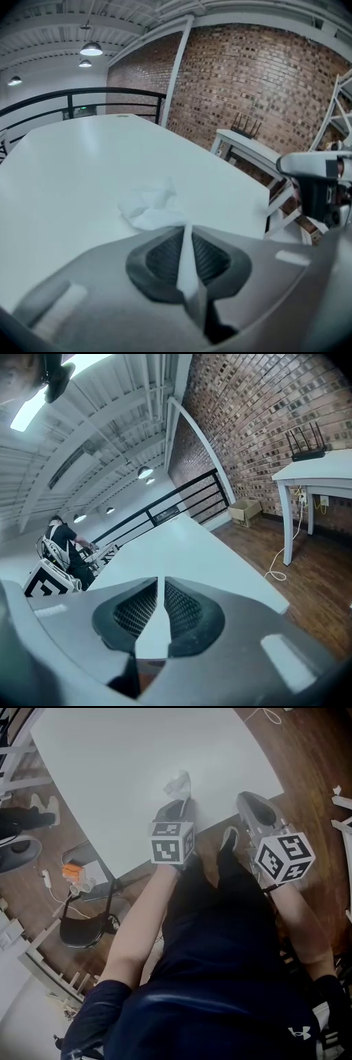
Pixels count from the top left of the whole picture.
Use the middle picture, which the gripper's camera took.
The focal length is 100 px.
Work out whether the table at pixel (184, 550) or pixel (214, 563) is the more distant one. table at pixel (184, 550)
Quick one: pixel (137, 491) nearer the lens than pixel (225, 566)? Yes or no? No
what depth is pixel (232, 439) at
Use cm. 100.6
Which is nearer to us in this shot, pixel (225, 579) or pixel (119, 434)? pixel (225, 579)
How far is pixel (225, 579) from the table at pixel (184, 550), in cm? 16.8
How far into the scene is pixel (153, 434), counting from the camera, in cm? 238.8
